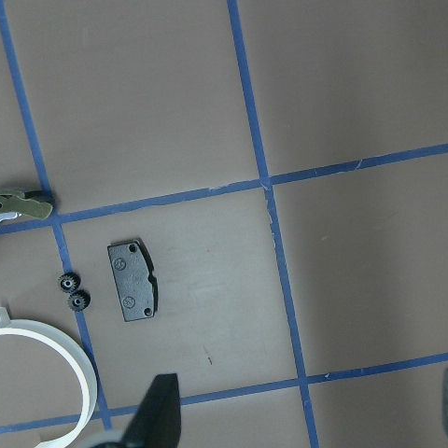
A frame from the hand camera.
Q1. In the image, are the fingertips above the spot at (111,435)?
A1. Yes

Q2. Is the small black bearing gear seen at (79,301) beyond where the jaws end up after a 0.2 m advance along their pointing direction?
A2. Yes

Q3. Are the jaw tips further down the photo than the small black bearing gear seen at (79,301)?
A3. Yes

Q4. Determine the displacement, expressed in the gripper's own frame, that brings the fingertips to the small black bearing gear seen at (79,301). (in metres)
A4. 0.236 m left / 0.066 m down / 0.325 m forward

